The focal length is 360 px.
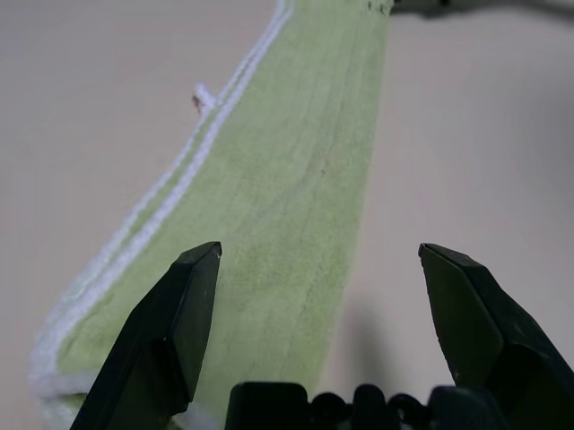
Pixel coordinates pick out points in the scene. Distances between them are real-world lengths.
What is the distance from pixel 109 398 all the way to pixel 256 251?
0.12m

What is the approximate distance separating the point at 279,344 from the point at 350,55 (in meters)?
0.27

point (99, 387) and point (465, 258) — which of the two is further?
point (465, 258)

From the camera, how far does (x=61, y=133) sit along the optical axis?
0.822 ft

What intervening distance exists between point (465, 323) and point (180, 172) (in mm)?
182

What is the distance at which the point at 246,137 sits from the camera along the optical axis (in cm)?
23.7

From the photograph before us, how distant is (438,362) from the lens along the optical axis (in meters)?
0.15

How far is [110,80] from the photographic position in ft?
0.98

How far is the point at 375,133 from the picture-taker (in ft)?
0.80

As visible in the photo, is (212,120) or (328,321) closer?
(328,321)

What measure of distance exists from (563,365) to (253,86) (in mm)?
259

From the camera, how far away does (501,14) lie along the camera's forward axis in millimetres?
386

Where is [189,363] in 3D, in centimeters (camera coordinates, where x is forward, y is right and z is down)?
(8.5, -2.4, 3.5)

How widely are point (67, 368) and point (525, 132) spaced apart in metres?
0.31

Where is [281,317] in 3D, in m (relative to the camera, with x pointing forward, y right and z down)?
(0.159, -0.004, 0.045)

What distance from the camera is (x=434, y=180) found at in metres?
0.22

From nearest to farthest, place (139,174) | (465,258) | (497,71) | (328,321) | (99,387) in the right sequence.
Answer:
1. (99,387)
2. (465,258)
3. (328,321)
4. (139,174)
5. (497,71)

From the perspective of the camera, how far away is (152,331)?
0.07 m

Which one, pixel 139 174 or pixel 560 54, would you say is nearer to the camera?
pixel 139 174

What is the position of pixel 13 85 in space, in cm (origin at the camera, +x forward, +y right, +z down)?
(29.7, -23.9, -11.7)

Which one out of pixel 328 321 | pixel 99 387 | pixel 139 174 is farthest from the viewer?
pixel 139 174

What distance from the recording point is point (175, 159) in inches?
9.00

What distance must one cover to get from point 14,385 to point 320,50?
1.057ft
